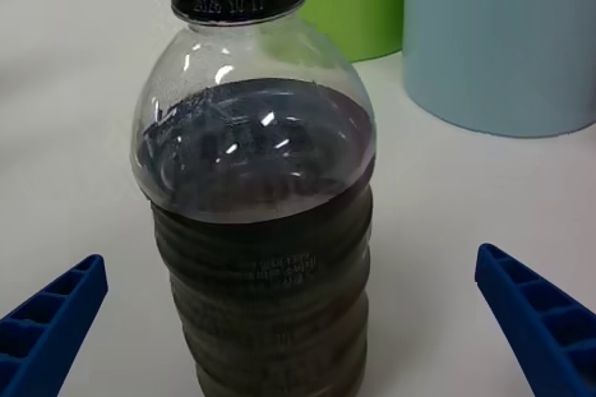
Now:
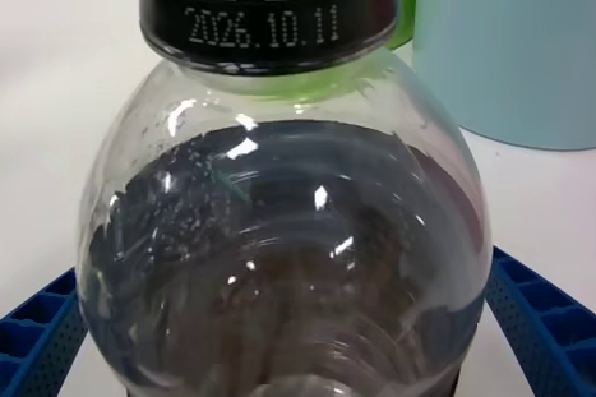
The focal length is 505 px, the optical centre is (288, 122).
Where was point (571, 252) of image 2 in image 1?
[515, 214]
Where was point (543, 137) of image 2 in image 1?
[504, 125]
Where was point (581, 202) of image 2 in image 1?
[531, 177]
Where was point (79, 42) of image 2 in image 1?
[117, 47]
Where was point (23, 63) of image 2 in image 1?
[70, 64]
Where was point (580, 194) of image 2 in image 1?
[531, 171]
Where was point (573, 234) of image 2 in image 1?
[520, 201]
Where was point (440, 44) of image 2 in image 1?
[420, 46]
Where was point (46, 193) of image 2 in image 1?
[90, 165]
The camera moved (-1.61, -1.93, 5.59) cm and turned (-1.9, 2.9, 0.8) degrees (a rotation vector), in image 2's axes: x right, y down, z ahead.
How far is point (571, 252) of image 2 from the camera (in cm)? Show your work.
Match in image 1: (515, 214)
Lens distortion: small
With the camera's turn undone = (515, 214) rotated by (1.9, -2.9, -0.8) degrees = (485, 192)
Shift in x = 485 - 571 = -86 px
Pixels from centre = 485 - 288 = 197 px
Depth = (focal length * move right - pixels from centre * move ahead) / shift = (505 * (-1.61) - 197 * 5.59) / (-86) = (-813.05 - 1101.23) / (-86) = -1914.28 / (-86) = 22.3 cm
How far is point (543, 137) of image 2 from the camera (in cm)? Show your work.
Match in image 1: (504, 125)
Lens distortion: small
With the camera's turn undone = (504, 125) rotated by (1.9, -2.9, -0.8) degrees = (474, 106)
Shift in x = 474 - 543 = -69 px
Pixels from centre = 474 - 288 = 186 px
Depth = (focal length * move right - pixels from centre * move ahead) / shift = (505 * (-1.61) - 186 * 5.59) / (-69) = (-813.05 - 1039.74) / (-69) = -1852.79 / (-69) = 26.9 cm
